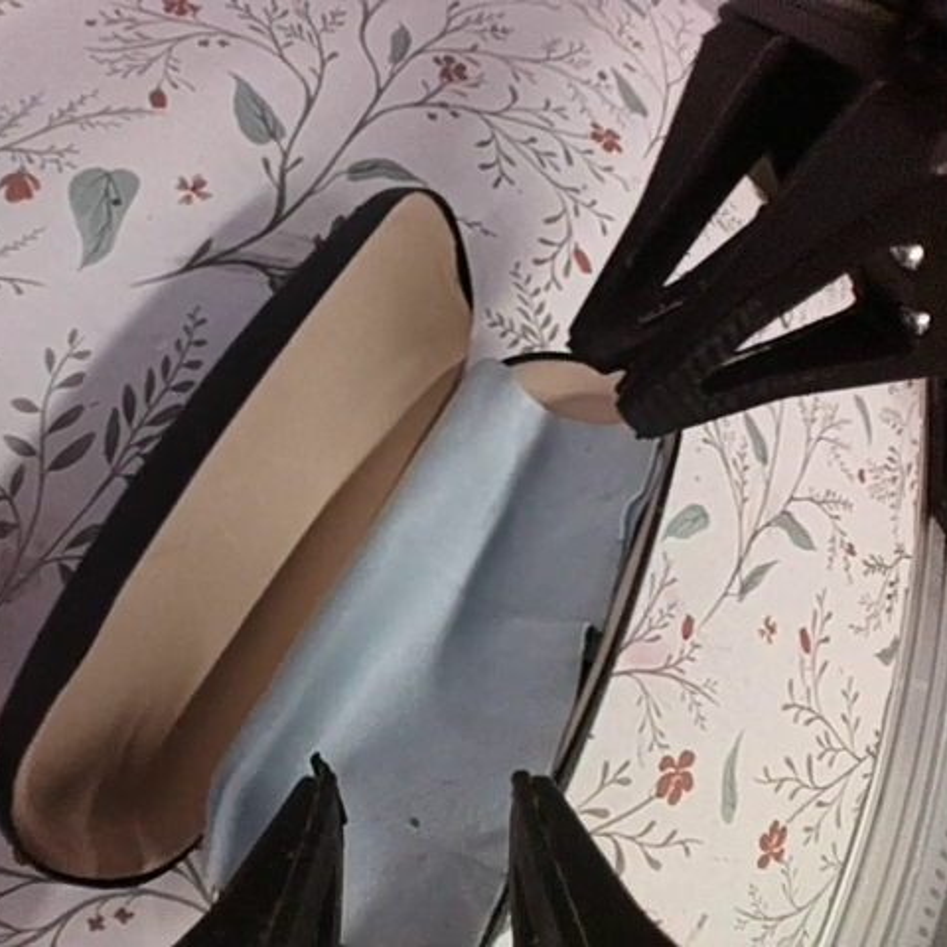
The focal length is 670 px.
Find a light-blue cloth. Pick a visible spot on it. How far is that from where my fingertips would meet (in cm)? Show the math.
Where the fingertips would meet: pixel (426, 804), depth ≈ 9.4 cm
Light-blue cloth: pixel (433, 679), depth ≈ 13.6 cm
Ahead = object depth - fingertip depth = 13.6 - 9.4 = 4.2 cm
Right of the fingertips ≈ 0.1 cm
Down from the fingertips ≈ -0.7 cm
Straight-line distance = sqrt(ahead^2 + right^2 + down^2) = sqrt(4.2^2 + 0.1^2 + (-0.7)^2) = 4.3 cm
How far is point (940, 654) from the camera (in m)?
0.277
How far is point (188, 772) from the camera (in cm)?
12.0
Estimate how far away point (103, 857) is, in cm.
9.6
